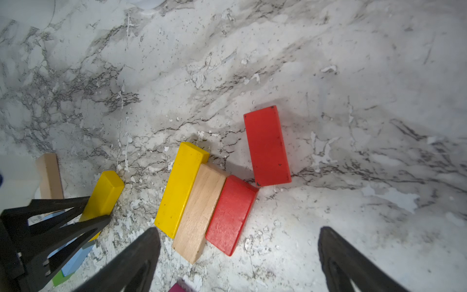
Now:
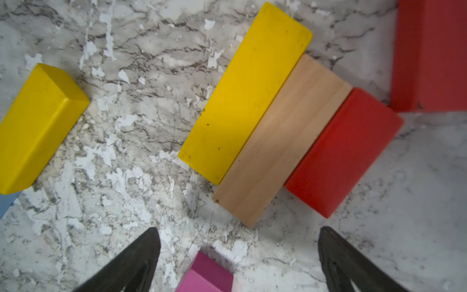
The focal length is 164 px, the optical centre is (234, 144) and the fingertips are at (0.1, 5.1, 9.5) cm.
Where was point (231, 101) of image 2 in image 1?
[173, 191]
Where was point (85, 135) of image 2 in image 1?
[118, 212]
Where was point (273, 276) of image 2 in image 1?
out of view
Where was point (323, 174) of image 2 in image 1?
[222, 228]
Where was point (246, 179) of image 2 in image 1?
[185, 234]
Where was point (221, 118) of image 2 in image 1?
[170, 200]
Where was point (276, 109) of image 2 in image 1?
[193, 193]
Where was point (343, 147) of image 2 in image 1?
[228, 211]
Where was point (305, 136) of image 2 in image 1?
[208, 207]
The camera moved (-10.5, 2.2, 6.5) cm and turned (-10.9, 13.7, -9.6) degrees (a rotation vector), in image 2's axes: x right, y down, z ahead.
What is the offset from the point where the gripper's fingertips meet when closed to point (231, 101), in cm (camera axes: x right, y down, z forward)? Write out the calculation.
Same point in image 1: (173, 191)
Lens distortion: small
Without the rotation = (173, 191) rotated by (10.9, -13.7, 9.6) degrees = (121, 147)
Parallax in x = 121 - 231 = -110 px
Pixels from centre = 121 - 234 = -113 px
Depth = (focal length * move right - pixels from centre * move ahead) / parallax = (164 * (-10.5) - (-113) * 6.5) / (-110) = (-1722 - (-734.5)) / (-110) = -987.5 / (-110) = 9.0 cm
Right of the camera ≈ -0.2 cm
Down from the camera ≈ -2.2 cm
Offset = (right, down, depth) - fingertips = (-0.2, -2.2, 9.0) - (0.1, 5.1, 9.5) = (-0.3, -7.3, -0.5) cm
Is that point where the fingertips would close? no
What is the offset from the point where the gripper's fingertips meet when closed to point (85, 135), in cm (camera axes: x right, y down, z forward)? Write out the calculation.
Same point in image 1: (118, 212)
Lens distortion: small
Without the rotation = (118, 212) rotated by (10.9, -13.7, 9.6) degrees = (45, 162)
Parallax in x = 45 - 85 = -40 px
Pixels from centre = 45 - 234 = -189 px
Depth = (focal length * move right - pixels from centre * move ahead) / parallax = (164 * (-10.5) - (-189) * 6.5) / (-40) = (-1722 - (-1228.5)) / (-40) = -493.5 / (-40) = 12.3 cm
Right of the camera = (x - centre x) * depth / focal length = (85 - 234) * 12.3 / 164 = -11.2 cm
Down from the camera = (y - centre y) * depth / focal length = (135 - 144) * 12.3 / 164 = -0.7 cm
Offset = (right, down, depth) - fingertips = (-11.2, -0.7, 12.3) - (0.1, 5.1, 9.5) = (-11.3, -5.8, 2.8) cm
Is that point where the fingertips would close? no
